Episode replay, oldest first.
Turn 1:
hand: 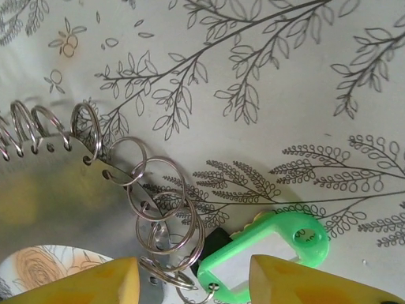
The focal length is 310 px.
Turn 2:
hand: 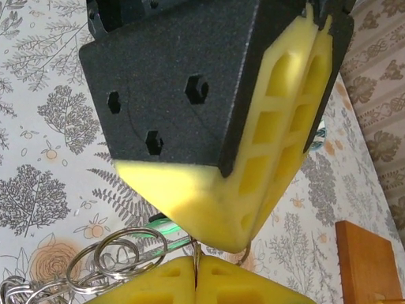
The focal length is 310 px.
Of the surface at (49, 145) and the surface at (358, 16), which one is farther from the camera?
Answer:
surface at (358, 16)
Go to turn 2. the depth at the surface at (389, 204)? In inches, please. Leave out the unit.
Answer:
24.2
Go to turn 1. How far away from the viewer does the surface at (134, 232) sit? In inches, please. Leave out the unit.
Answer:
4.9
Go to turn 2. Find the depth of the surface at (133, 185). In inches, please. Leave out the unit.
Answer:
3.2
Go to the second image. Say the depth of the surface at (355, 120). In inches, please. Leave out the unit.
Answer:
26.6
